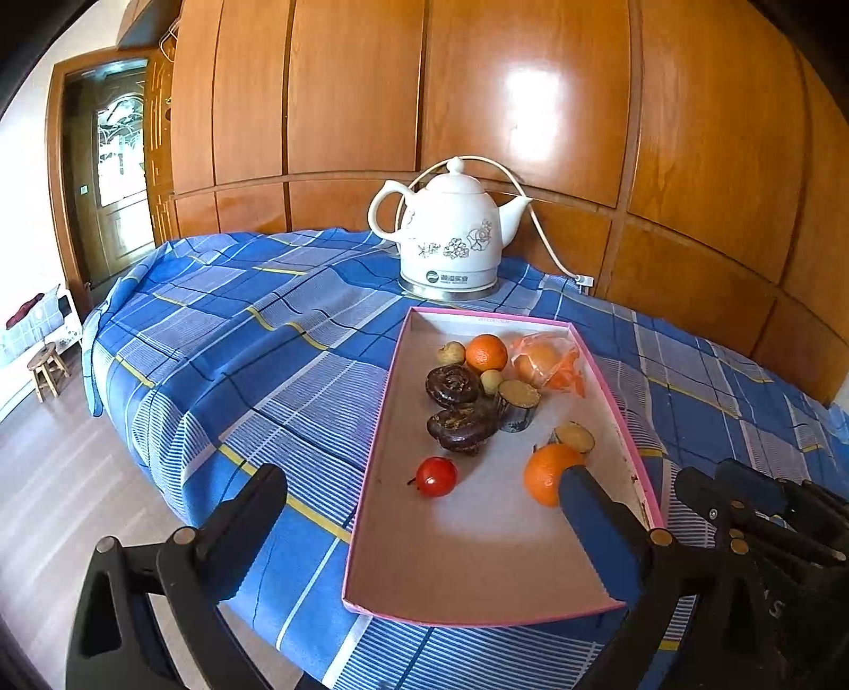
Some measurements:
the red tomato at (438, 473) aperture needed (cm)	2.6
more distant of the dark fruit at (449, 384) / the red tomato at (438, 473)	dark fruit
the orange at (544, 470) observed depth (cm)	18.2
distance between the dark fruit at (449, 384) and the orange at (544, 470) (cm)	10.4
